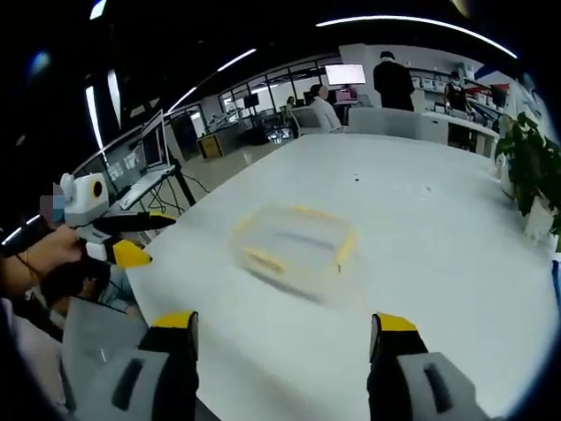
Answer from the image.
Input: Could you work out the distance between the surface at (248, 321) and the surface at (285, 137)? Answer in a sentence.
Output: The direct distance between the surface at (248, 321) and the surface at (285, 137) works out to 495.5 cm.
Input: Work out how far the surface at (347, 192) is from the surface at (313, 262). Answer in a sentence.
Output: The distance of the surface at (347, 192) from the surface at (313, 262) is about 23.2 cm.
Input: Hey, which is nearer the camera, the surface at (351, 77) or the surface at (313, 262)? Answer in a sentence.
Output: In the depth comparison of the surface at (351, 77) and the surface at (313, 262), the closer one is the surface at (313, 262).
